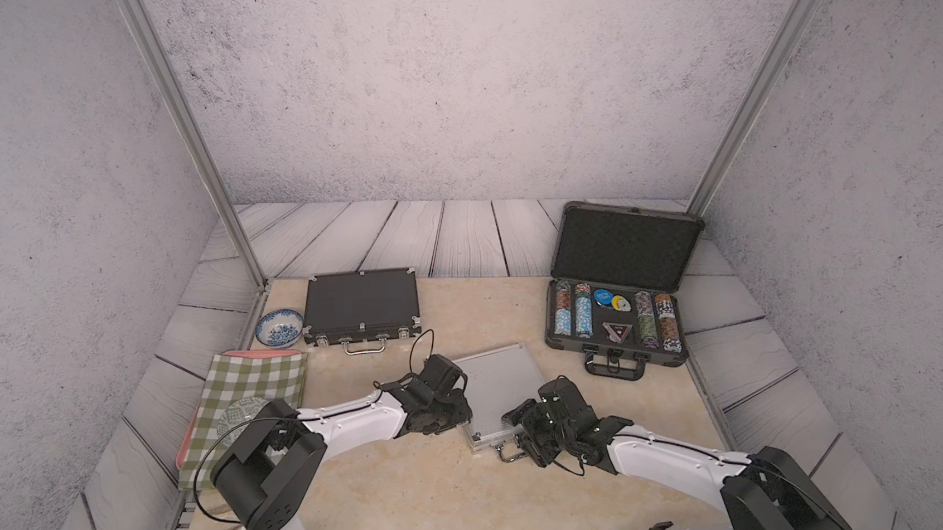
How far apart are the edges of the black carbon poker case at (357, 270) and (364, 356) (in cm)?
24.9
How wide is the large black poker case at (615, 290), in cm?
34.2
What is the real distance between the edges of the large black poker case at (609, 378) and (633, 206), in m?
0.426
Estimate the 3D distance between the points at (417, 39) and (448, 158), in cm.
25.6
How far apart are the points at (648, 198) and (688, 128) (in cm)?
18.1
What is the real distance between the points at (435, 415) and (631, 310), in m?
0.639
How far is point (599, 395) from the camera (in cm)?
99.8
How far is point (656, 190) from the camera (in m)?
1.055
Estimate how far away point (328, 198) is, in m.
1.072
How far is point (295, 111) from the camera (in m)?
0.907
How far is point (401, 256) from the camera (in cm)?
121.1
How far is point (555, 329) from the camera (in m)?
1.046
